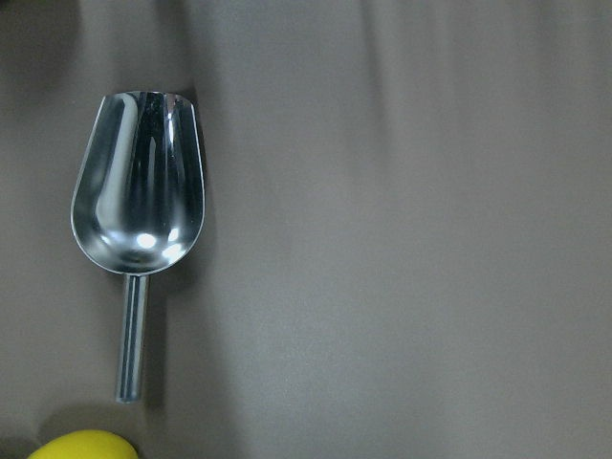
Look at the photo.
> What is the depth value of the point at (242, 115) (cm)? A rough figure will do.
Maybe 37 centimetres.
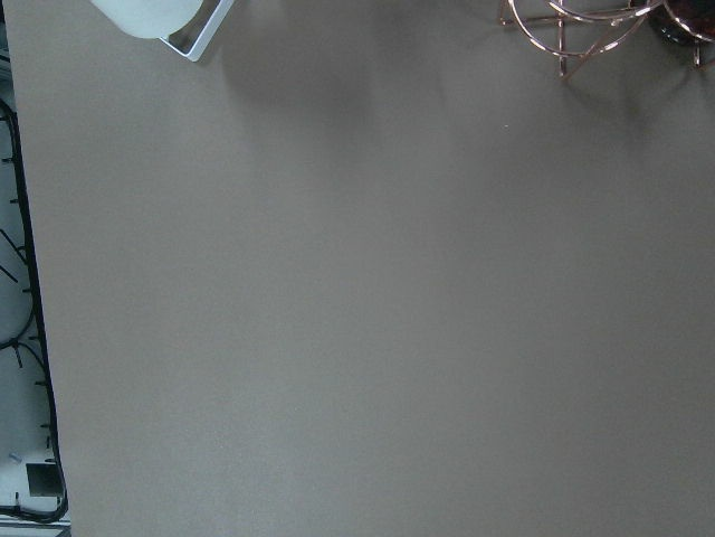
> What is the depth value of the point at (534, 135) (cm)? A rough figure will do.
Maybe 36 centimetres.
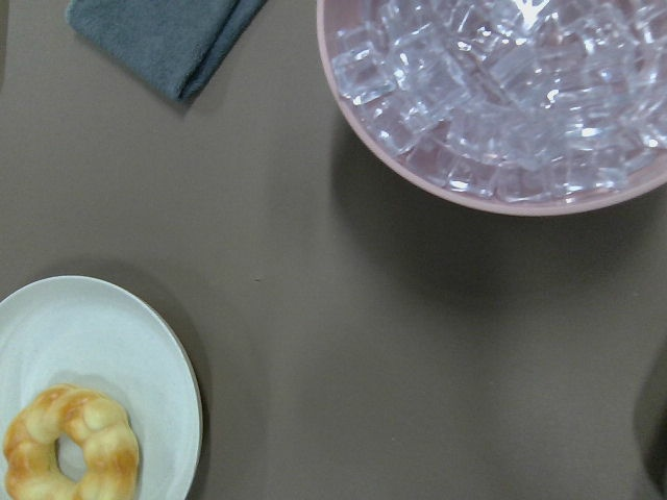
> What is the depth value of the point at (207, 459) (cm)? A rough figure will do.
Maybe 34 centimetres.
